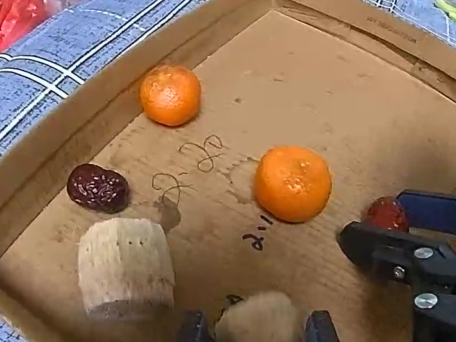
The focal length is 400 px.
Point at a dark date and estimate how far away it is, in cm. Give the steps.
Pixel: (97, 188)
Opposite edges: (92, 210), (106, 168)
Size in the image = sqrt((106 - 92)^2 + (210 - 168)^2) = 44 px
Actual size: about 1.8 cm
Depth = focal length * actual size / size in the image = 400 * 1.8 / 44 = 16.4 cm
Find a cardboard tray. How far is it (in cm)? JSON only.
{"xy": [293, 60], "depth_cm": 25.7}
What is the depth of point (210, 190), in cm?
17.9
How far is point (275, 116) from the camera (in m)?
0.22
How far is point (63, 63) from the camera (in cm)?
19.9
